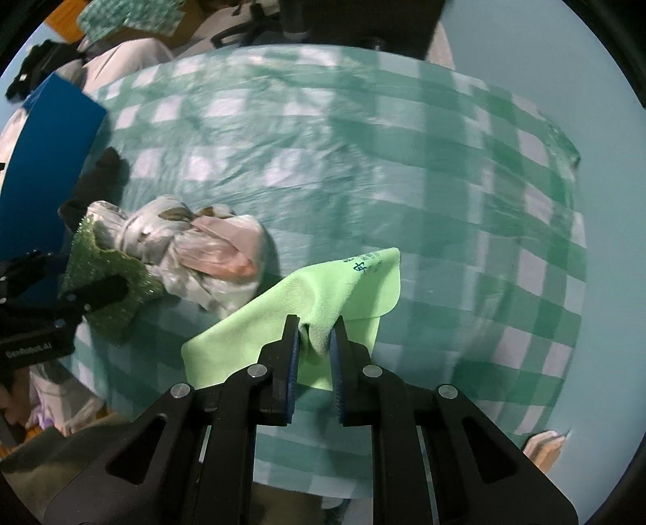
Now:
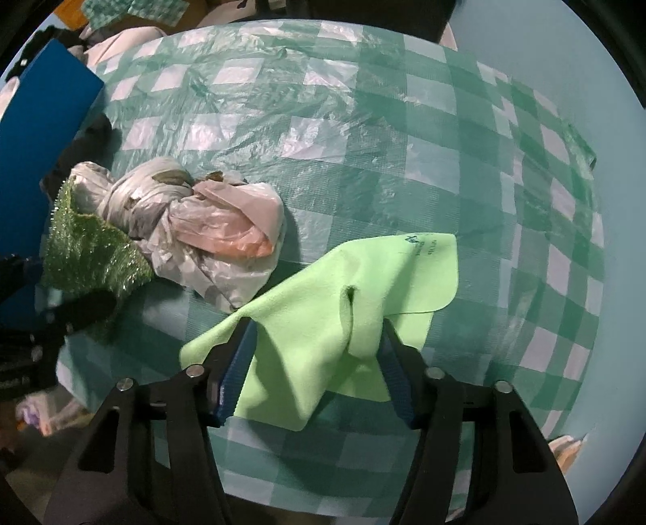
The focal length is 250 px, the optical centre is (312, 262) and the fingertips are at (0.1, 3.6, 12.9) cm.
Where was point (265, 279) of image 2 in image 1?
[252, 291]
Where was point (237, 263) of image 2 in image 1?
[230, 280]
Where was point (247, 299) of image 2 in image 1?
[237, 308]
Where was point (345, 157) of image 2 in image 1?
[320, 183]
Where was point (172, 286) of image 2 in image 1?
[180, 301]
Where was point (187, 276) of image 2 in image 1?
[192, 293]
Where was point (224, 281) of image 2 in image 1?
[221, 295]
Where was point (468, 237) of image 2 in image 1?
[432, 248]
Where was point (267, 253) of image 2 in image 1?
[252, 272]
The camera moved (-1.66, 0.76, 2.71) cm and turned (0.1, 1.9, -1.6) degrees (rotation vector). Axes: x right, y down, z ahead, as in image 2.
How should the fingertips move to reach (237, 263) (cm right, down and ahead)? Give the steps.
Same point in image 1: (230, 280)
Lens distortion: too large to triangulate
Depth by eye: about 11.3 cm
Right of the camera = (x - centre x) * depth / focal length = (237 - 312) * 11.3 / 250 = -3.4 cm
Down from the camera = (y - centre y) * depth / focal length = (263 - 262) * 11.3 / 250 = 0.0 cm
Offset = (right, down, depth) - fingertips = (-3.4, 0.0, 11.3) - (0.1, 3.6, 12.9) = (-3.5, -3.6, -1.6) cm
Would closing now pinch that exact spot? no
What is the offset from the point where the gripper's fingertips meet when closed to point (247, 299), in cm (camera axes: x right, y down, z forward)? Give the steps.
Same point in image 1: (237, 308)
Lens distortion: too large to triangulate
Depth by eye: about 11.7 cm
Right of the camera: about -3.2 cm
Down from the camera: about 1.8 cm
Offset = (right, down, depth) - fingertips = (-3.2, 1.8, 11.7) - (0.1, 3.6, 12.9) = (-3.3, -1.8, -1.2) cm
Would closing now pinch that exact spot? no
